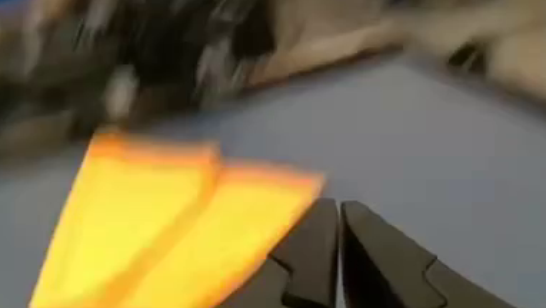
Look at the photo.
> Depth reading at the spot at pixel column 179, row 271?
~392 mm
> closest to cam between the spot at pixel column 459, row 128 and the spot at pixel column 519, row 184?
The spot at pixel column 519, row 184
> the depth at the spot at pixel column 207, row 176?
~526 mm
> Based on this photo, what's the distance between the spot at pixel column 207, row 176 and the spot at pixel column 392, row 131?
~226 mm
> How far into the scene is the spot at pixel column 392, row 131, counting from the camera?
~555 mm
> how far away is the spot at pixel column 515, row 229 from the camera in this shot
~351 mm
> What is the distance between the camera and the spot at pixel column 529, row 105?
~516 mm
